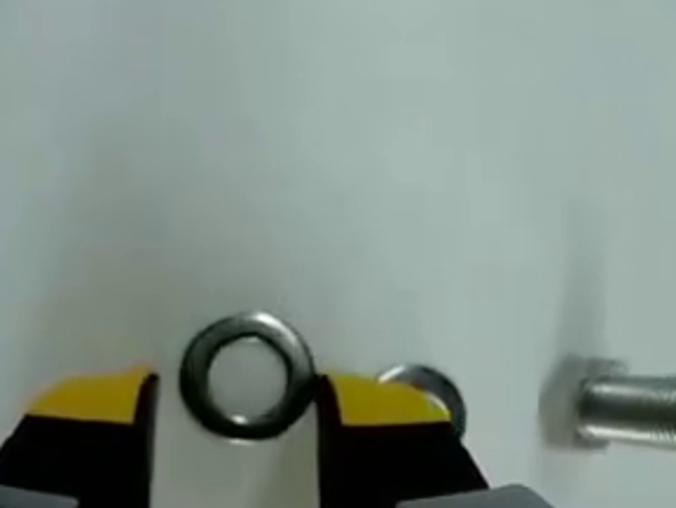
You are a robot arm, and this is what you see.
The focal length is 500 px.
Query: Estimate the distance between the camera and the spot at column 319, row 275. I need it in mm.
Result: 134 mm
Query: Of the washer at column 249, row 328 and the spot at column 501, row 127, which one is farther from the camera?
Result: the spot at column 501, row 127
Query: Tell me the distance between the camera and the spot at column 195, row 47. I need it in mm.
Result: 137 mm
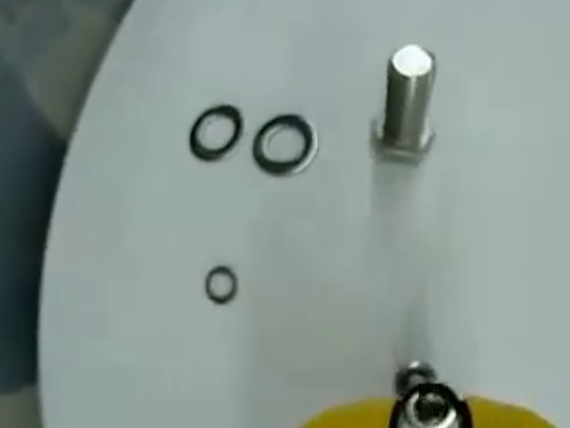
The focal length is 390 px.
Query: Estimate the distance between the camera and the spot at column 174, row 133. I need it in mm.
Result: 226 mm
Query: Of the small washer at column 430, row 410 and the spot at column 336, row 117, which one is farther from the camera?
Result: the spot at column 336, row 117
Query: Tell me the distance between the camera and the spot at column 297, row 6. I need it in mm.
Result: 236 mm
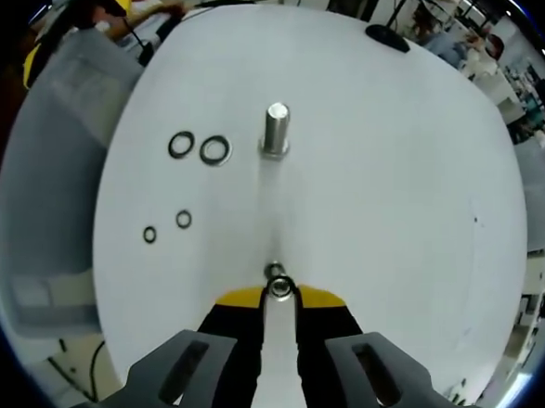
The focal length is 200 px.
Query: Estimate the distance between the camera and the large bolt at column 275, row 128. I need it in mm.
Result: 149 mm
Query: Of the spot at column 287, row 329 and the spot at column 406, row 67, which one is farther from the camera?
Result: the spot at column 406, row 67
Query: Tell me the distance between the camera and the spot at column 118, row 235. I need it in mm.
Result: 174 mm
